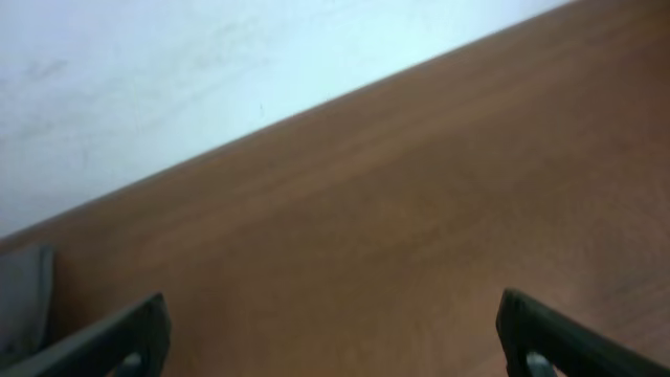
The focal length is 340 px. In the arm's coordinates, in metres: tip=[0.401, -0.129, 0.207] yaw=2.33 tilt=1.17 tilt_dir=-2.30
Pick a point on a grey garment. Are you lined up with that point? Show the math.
Grey garment: at (26, 265)
Where the gripper would land if it went straight down: below the picture
Error right in the picture: about -0.362 m
Error up in the picture: about 0.130 m
Picture right, in the arm's axes = (cos(yaw), sin(yaw)) = (cos(2.33), sin(2.33)) = (-0.688, 0.725)
Picture up, in the arm's axes = (-sin(yaw), cos(yaw)) = (-0.725, -0.688)
Move = error right * picture right + error up * picture up = -0.362 * (-0.688, 0.725) + 0.130 * (-0.725, -0.688) = (0.155, -0.352) m
New position = tip + move = (0.401, -0.129) + (0.155, -0.352) = (0.556, -0.481) m
Distance to move = sqrt(0.155^2 + (-0.352)^2) = 0.385 m
Lined up (within 0.02 m)? 0.385 >= 0.02, so no
